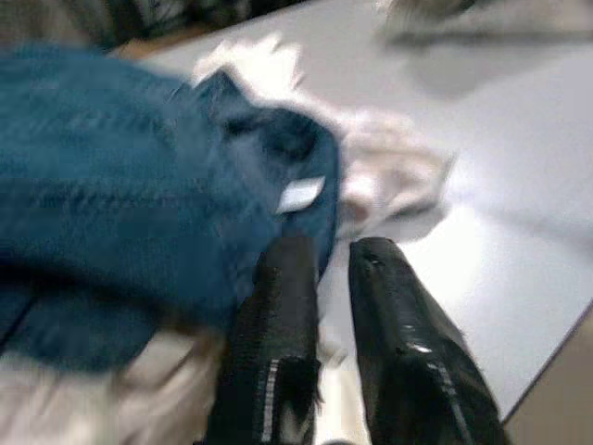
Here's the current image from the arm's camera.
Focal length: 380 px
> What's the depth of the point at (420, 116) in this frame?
353 millimeters.
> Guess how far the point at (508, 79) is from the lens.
391 millimeters.
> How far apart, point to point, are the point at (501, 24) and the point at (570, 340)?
440 millimeters.
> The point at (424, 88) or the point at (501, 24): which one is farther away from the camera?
The point at (501, 24).
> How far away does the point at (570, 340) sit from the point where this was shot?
173 millimeters.
